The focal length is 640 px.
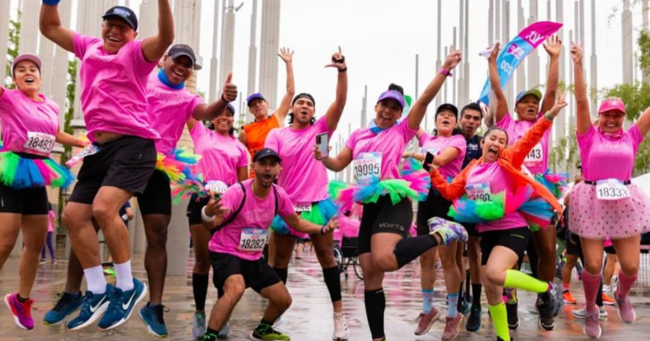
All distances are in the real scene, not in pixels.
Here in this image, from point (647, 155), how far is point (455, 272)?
20.9m

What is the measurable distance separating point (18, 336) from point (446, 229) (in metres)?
3.52

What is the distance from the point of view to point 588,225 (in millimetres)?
5627

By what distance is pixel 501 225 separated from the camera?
502cm

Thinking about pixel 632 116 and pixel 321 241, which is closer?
pixel 321 241

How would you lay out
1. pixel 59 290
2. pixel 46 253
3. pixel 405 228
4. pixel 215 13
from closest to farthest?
pixel 405 228
pixel 59 290
pixel 46 253
pixel 215 13

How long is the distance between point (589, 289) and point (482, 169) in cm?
161

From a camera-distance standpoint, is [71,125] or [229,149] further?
[71,125]

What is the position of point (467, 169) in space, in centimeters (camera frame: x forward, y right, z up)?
(541, 121, 1)

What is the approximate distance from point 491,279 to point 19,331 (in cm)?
388

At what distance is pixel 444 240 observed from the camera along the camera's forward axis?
15.7 ft

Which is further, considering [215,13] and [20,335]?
[215,13]

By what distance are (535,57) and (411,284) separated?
1877cm

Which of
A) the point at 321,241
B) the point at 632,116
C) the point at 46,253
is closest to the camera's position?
the point at 321,241

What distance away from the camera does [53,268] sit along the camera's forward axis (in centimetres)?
1367

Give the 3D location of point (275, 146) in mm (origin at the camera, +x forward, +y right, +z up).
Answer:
(5718, -442, 218)

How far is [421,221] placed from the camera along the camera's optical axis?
600 centimetres

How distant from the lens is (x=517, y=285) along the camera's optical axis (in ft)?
15.1

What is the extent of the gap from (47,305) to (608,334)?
232 inches

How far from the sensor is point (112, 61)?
4355mm

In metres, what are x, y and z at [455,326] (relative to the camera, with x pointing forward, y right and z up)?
(5.45, 1.11, -1.33)

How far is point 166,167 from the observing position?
4.93 meters

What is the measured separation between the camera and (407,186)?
471 cm
